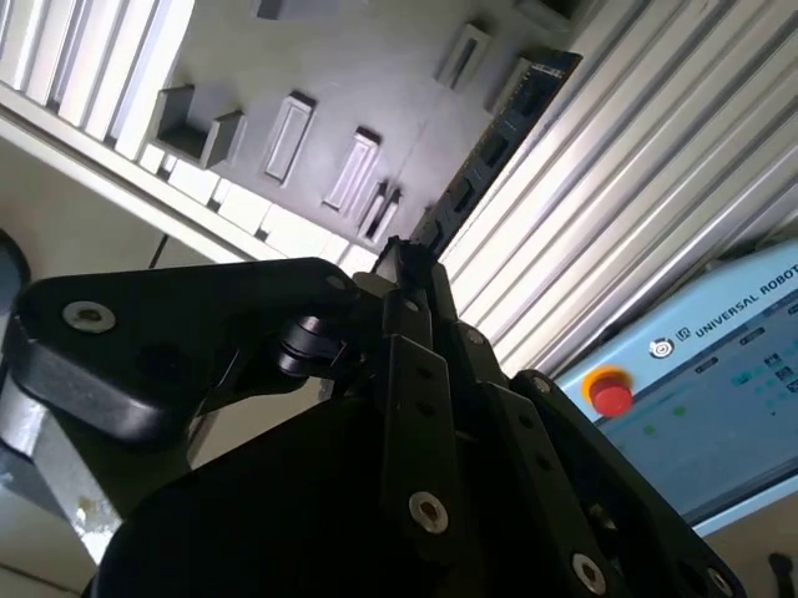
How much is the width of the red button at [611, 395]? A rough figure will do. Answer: Around 3 cm
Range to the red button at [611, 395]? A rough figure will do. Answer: Around 35 cm
